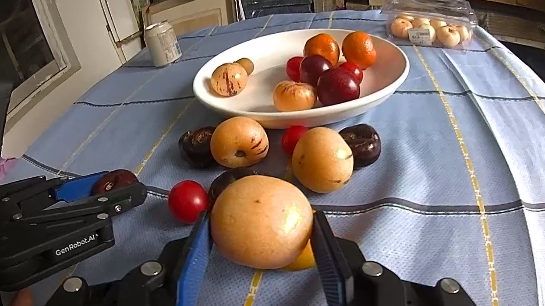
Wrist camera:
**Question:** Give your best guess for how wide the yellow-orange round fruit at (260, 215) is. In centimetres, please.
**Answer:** It measures about 4 centimetres.

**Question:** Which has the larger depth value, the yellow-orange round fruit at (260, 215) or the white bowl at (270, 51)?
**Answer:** That would be the white bowl.

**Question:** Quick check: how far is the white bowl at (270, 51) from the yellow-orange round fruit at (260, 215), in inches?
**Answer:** roughly 13 inches

